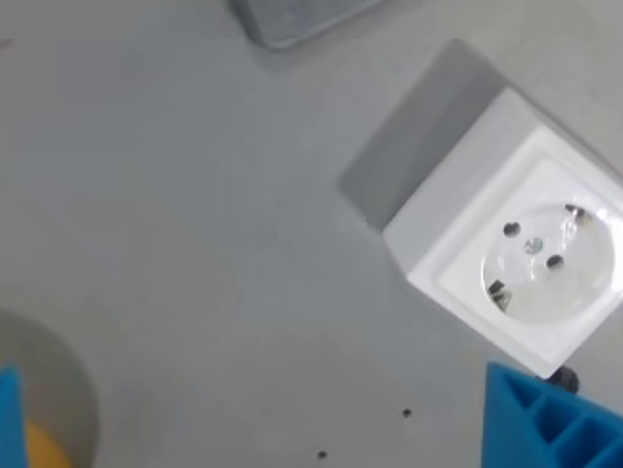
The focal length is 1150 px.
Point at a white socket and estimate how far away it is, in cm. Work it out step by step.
Position in the image: (522, 233)
Edge pixels: (438, 165), (610, 312)
Apparent span = sqrt((610 - 438)^2 + (312 - 165)^2) = 226 px
True span ≈ 7.4 cm
Depth = focal length * true span / apparent span = 1150 * 7.4 / 226 = 37.7 cm
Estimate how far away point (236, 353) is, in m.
0.422
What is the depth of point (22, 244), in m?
0.400
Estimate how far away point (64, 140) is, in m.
0.385
